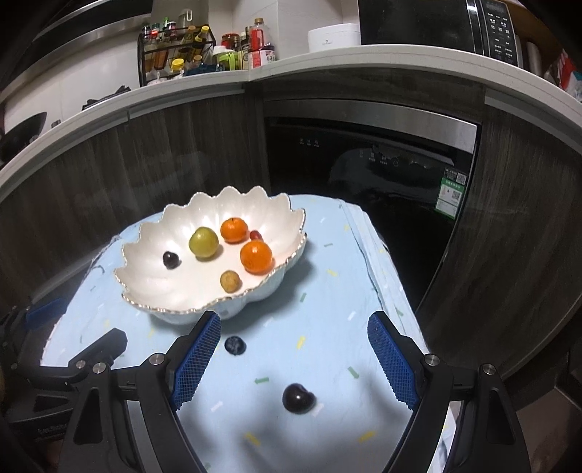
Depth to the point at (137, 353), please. Maybe 21.0 centimeters.
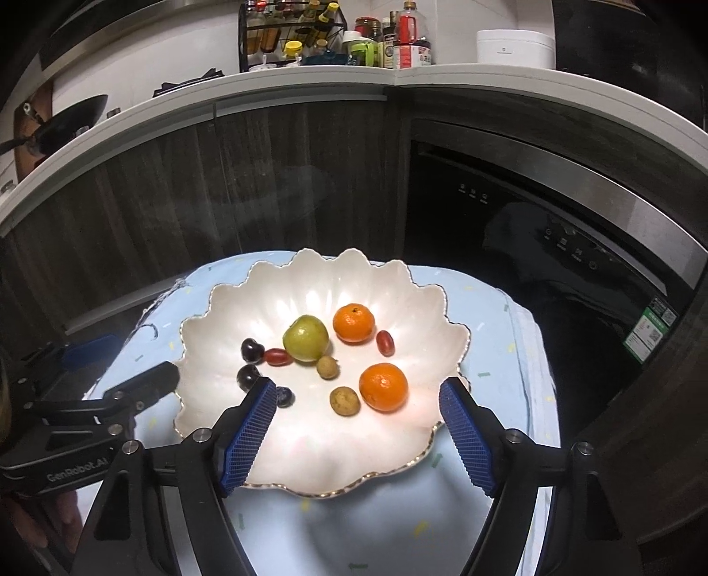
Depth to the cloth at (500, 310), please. Maybe 32.8 centimeters.
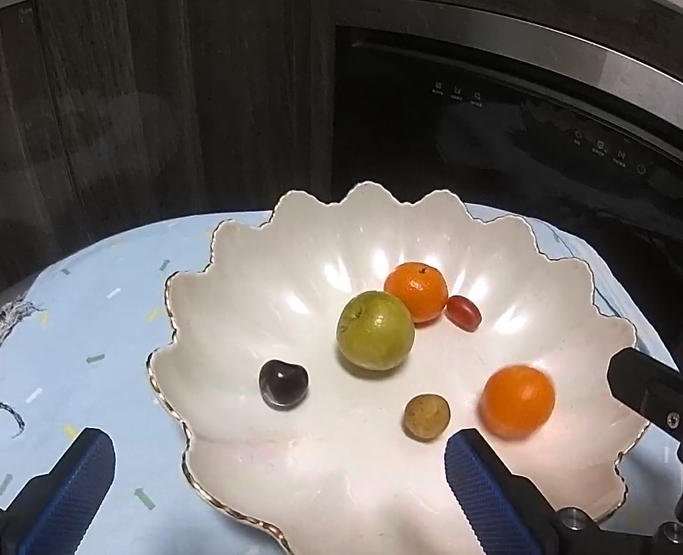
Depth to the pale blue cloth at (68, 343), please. Maybe 25.7 centimeters.
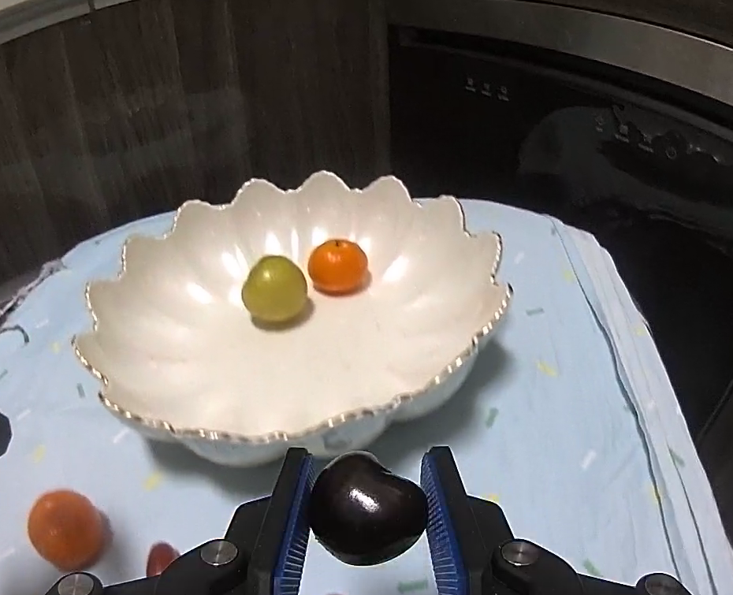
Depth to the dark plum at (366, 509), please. Maybe 10.1 centimeters.
